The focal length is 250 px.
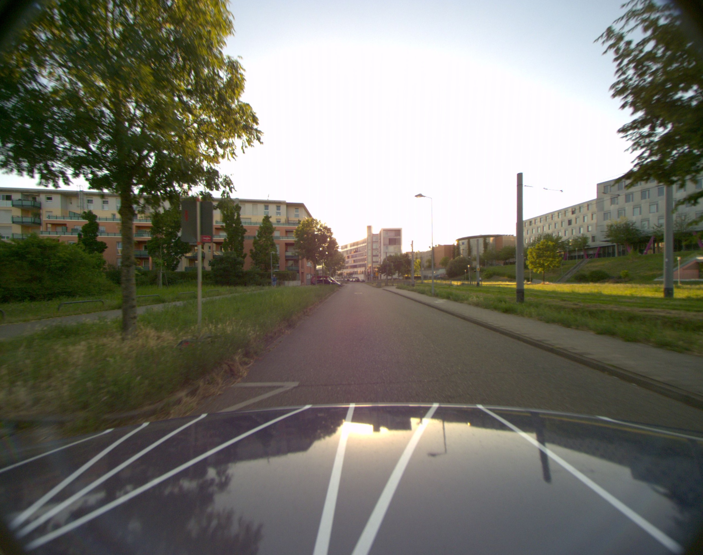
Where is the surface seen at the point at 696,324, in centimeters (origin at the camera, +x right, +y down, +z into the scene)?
(944, 121, 679)

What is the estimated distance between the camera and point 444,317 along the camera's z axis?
33.4 feet

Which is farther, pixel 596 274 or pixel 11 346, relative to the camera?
pixel 596 274

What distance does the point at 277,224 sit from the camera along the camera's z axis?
48.2 m

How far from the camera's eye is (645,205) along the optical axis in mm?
61366

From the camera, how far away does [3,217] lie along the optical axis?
139 ft

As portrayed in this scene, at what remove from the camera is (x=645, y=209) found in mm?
61391

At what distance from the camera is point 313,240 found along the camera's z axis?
2798cm

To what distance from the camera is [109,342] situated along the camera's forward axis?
18.6ft

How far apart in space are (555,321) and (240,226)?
4210 centimetres

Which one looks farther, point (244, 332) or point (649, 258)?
point (649, 258)

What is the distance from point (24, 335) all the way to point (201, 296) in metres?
10.1

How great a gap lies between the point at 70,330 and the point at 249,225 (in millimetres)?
43182

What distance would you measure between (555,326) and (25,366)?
38.0 ft

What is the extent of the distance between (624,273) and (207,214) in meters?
71.3

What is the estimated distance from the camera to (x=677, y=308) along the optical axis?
379 inches

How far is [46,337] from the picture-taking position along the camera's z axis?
5.58 m

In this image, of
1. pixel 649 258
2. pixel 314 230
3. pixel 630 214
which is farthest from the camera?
pixel 630 214

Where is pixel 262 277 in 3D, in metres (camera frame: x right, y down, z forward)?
(-13.15, -0.39, 36.01)

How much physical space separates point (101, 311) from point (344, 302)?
1152 centimetres

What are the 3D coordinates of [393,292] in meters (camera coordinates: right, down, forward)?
(4.14, 1.25, 24.87)

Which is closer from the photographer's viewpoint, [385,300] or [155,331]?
[155,331]

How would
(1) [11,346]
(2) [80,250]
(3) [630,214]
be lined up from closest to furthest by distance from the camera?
(1) [11,346] < (2) [80,250] < (3) [630,214]
